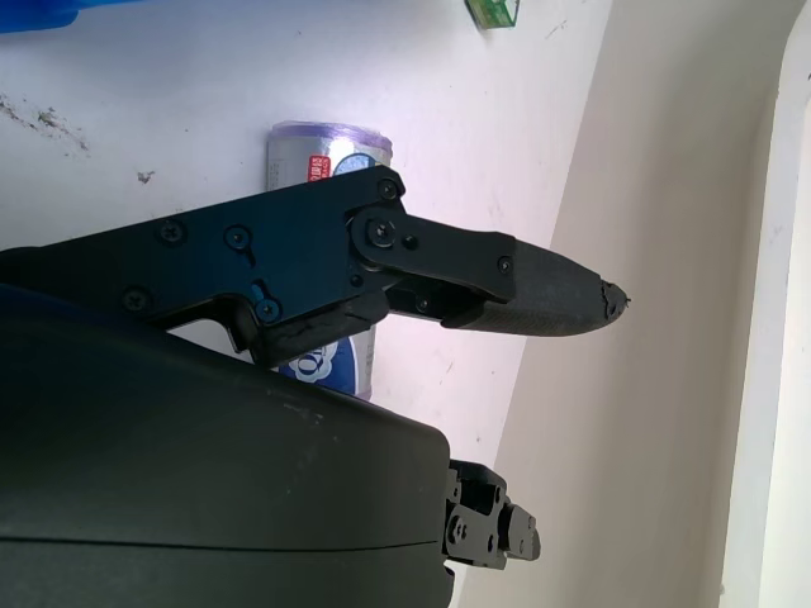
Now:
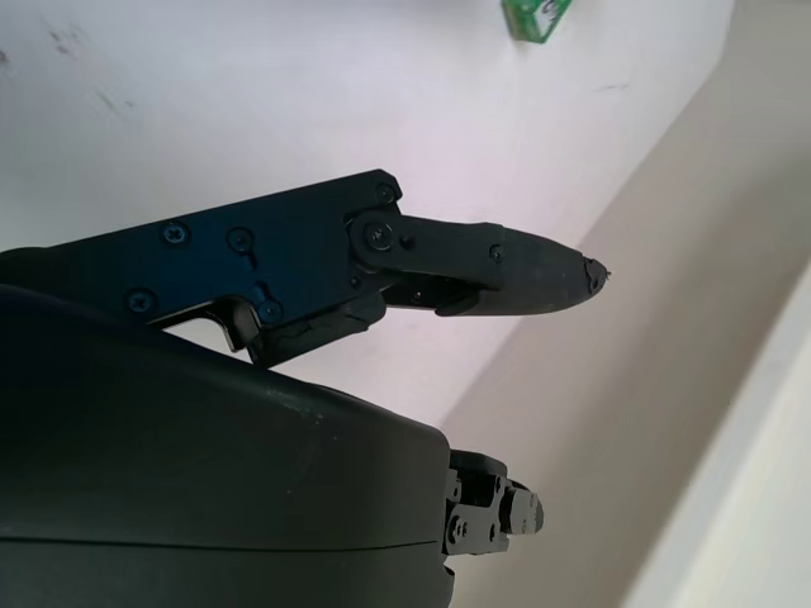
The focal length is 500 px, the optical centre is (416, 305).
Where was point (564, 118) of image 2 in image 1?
[529, 74]
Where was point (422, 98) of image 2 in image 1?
[429, 115]
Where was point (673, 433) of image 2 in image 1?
[711, 317]
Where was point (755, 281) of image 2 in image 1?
[731, 152]
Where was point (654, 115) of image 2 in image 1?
[589, 34]
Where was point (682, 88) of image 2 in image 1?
out of view
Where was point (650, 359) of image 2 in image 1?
[666, 259]
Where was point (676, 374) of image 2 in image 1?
[693, 264]
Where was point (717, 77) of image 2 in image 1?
out of view
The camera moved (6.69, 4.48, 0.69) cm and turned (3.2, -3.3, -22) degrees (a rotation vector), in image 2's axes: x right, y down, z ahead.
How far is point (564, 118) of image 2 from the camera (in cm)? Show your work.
In image 1: (529, 74)
Lens distortion: small
Without the rotation = (529, 74) rotated by (-3.2, 3.3, 22) degrees = (630, 166)
Disparity in x = 630 - 564 = 66 px
Pixels from centre = 630 - 416 = 214 px
Depth = (focal length × move right - pixels from centre × move ahead) / disparity = (500 × 6.69 - 214 × 0.69) / 66 = (3345 - 147.66) / 66 = 3197.34 / 66 = 48.4 cm
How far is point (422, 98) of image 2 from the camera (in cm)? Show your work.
In image 1: (429, 115)
Lens distortion: small
Without the rotation = (429, 115) rotated by (-3.2, 3.3, 22) degrees = (521, 168)
Disparity in x = 521 - 422 = 99 px
Pixels from centre = 521 - 416 = 105 px
Depth = (focal length × move right - pixels from centre × move ahead) / disparity = (500 × 6.69 - 105 × 0.69) / 99 = (3345 - 72.45) / 99 = 3272.55 / 99 = 33.1 cm
